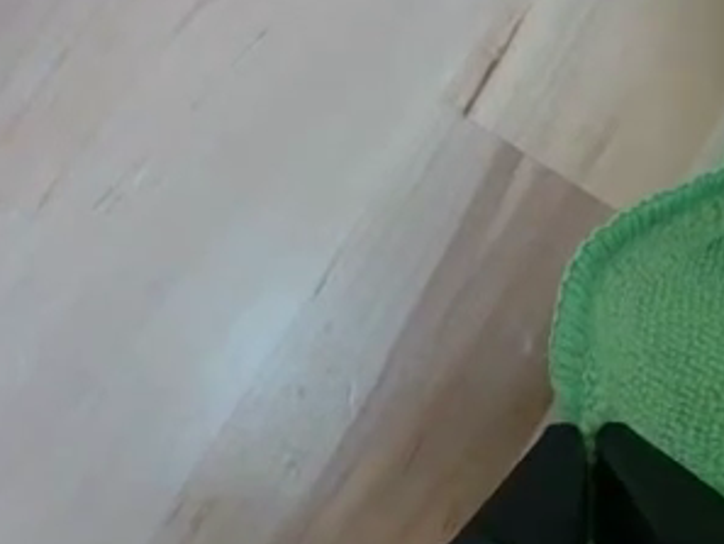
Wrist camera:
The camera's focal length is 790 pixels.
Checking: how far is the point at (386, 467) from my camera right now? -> 127 mm
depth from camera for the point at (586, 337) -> 123 mm
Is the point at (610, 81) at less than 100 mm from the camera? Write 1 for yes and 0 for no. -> 0
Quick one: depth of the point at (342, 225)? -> 135 mm
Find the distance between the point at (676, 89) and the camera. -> 136 mm
